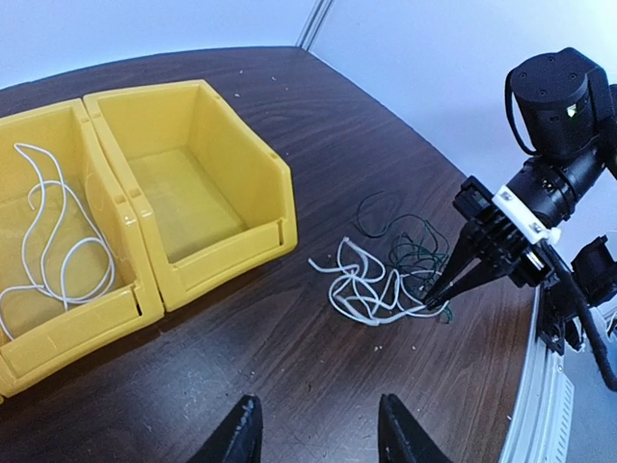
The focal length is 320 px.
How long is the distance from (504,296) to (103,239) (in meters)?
0.483

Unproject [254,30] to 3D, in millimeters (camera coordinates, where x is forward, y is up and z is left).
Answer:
(578, 442, 130)

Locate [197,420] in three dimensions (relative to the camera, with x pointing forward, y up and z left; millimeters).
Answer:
(179, -116, 78)

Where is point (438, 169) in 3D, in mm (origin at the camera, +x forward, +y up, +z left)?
(555, 130, -221)

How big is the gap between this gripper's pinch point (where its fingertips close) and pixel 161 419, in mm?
139

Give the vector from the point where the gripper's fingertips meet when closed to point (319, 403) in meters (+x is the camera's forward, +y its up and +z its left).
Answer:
(0.128, -0.068, -0.001)

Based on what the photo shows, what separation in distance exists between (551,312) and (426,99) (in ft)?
1.612

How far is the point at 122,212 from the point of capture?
0.522 feet

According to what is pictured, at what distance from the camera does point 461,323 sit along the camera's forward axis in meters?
0.336

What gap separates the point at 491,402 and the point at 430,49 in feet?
2.117

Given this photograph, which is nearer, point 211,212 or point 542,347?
point 211,212

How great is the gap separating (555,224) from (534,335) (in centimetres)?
26.7

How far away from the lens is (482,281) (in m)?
0.225

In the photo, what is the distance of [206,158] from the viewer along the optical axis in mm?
298

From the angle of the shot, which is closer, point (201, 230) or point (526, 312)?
point (201, 230)

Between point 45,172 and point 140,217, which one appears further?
point 45,172

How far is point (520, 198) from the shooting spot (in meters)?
0.215

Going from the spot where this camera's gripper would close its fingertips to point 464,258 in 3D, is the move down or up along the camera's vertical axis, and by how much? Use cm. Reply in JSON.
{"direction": "up", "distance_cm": 3.9}

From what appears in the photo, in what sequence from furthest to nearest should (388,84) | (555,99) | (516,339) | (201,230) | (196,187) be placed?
(388,84), (516,339), (196,187), (201,230), (555,99)

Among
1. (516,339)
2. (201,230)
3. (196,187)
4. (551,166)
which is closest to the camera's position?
(551,166)

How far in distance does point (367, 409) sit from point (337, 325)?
0.249 ft

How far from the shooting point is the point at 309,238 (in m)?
0.318

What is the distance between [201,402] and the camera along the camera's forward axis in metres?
0.188

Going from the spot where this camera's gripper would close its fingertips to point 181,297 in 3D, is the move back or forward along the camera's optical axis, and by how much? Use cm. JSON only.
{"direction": "forward", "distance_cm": 10.0}

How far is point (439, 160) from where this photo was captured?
1.913 feet

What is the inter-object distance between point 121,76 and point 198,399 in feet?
1.374

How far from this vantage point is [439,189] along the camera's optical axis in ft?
1.660
